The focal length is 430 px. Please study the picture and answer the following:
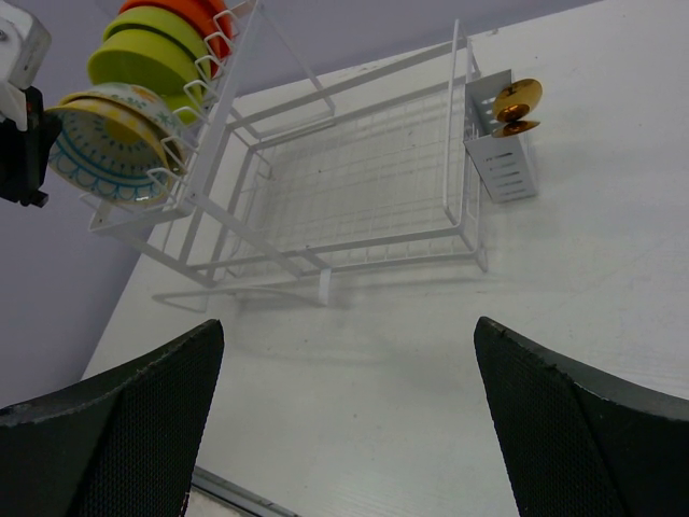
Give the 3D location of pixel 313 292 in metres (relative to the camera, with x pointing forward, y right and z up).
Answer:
(0.573, -0.053, -0.037)

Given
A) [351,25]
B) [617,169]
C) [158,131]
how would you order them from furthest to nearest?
[351,25], [617,169], [158,131]

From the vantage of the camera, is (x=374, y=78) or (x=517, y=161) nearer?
(x=517, y=161)

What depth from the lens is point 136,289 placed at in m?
0.80

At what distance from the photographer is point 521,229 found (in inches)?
18.43

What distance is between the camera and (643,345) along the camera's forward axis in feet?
1.20

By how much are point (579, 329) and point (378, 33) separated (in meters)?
0.58

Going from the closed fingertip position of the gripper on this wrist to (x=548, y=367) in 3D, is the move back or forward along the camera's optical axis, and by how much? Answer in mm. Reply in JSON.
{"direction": "back", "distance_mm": 54}

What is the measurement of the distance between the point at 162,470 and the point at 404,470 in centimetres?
36.5

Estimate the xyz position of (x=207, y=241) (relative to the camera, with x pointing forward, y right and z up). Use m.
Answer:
(0.753, -0.260, 0.042)

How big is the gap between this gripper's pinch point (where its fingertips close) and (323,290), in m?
0.36

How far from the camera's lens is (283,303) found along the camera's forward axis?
1.946 feet

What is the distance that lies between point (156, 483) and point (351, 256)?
0.48 m

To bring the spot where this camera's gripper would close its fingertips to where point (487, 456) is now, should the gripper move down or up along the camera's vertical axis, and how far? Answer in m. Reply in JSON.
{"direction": "down", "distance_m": 0.158}

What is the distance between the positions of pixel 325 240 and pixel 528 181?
27.9 centimetres

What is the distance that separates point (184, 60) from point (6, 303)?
59.3 centimetres

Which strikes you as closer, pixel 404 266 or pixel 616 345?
pixel 616 345

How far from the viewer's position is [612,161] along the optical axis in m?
0.45

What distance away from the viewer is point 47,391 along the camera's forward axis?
785 millimetres

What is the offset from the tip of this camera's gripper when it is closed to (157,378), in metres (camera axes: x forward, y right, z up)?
(-0.052, -0.044, -0.008)

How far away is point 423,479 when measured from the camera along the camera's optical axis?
404 mm

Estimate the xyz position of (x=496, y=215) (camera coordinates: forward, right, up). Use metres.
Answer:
(0.491, 0.167, 0.057)

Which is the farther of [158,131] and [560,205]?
[560,205]

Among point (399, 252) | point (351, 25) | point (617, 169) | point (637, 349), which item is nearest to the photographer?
point (637, 349)

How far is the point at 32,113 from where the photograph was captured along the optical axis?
28.2 centimetres

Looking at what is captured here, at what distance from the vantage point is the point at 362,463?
439mm

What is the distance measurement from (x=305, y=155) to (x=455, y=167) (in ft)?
0.91
